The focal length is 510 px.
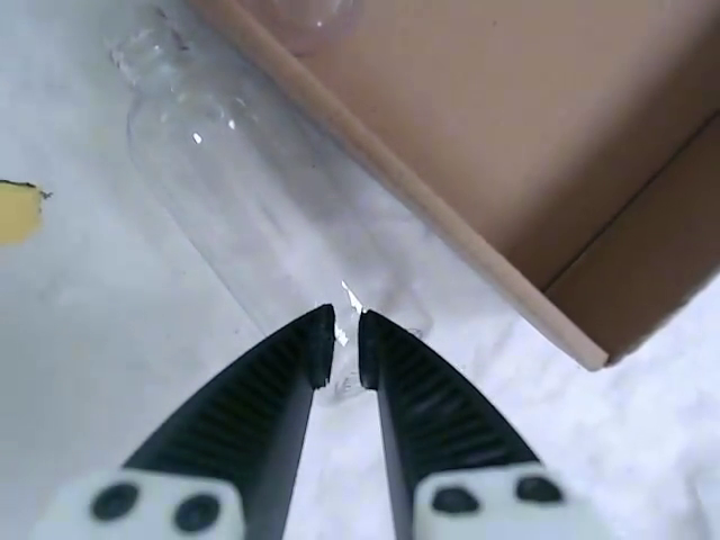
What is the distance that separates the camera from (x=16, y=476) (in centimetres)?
17.6

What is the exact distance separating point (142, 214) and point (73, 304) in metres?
0.038

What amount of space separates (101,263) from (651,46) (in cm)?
19.4

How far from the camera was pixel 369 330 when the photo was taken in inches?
5.19

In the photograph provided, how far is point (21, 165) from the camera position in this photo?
0.164 metres

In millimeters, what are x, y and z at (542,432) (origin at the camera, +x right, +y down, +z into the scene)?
(61, 57, 180)

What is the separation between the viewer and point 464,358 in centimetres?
17.7

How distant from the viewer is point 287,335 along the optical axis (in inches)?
4.94

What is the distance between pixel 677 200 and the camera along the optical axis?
0.157m

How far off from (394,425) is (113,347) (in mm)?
118

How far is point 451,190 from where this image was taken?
170 mm

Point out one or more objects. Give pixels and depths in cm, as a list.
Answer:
- bottle (226, 170): 16.6 cm

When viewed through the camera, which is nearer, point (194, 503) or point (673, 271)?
point (194, 503)

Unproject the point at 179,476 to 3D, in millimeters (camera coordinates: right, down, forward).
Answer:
(-30, 32, 79)

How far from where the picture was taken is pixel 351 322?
0.173 m

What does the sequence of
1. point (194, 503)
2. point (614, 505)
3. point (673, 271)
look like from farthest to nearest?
1. point (614, 505)
2. point (673, 271)
3. point (194, 503)

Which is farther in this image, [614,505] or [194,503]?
[614,505]

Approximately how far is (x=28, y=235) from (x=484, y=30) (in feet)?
0.531
